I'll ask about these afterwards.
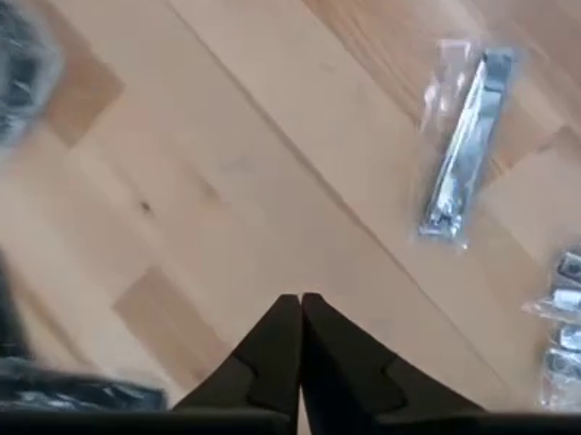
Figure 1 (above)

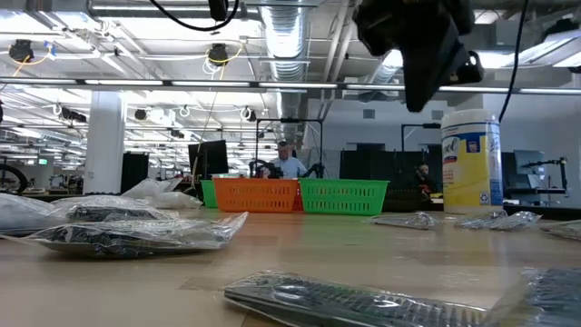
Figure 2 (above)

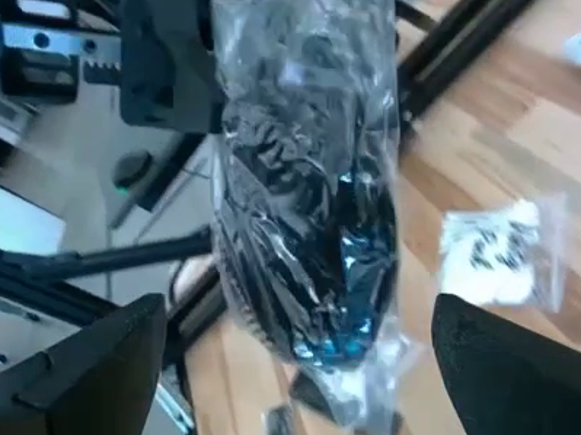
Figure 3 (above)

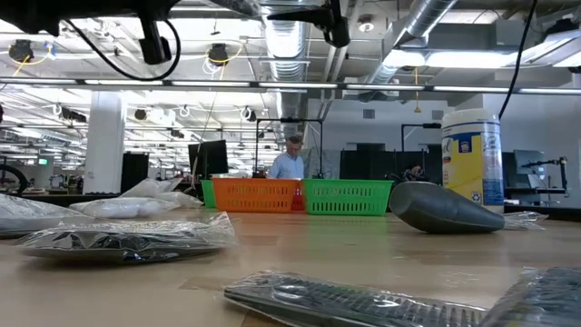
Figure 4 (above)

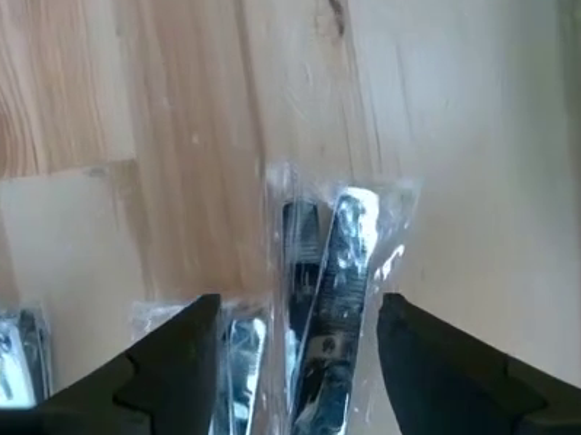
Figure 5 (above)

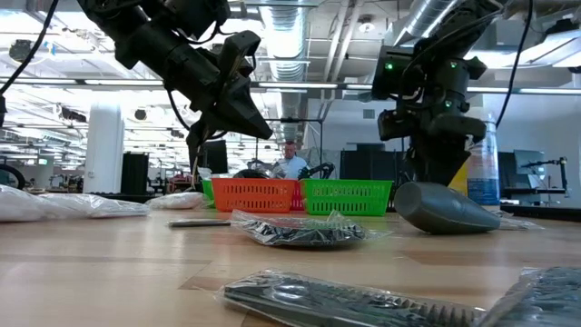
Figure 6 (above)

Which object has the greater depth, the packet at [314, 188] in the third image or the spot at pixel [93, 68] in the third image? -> the spot at pixel [93, 68] in the third image
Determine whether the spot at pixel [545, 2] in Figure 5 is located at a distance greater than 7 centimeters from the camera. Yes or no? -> yes
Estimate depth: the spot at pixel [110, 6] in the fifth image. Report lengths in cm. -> about 12.4 centimeters
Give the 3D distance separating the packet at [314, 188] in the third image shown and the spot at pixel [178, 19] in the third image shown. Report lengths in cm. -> about 10.5 centimeters
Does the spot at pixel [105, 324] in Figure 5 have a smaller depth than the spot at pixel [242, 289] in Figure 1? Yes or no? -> yes
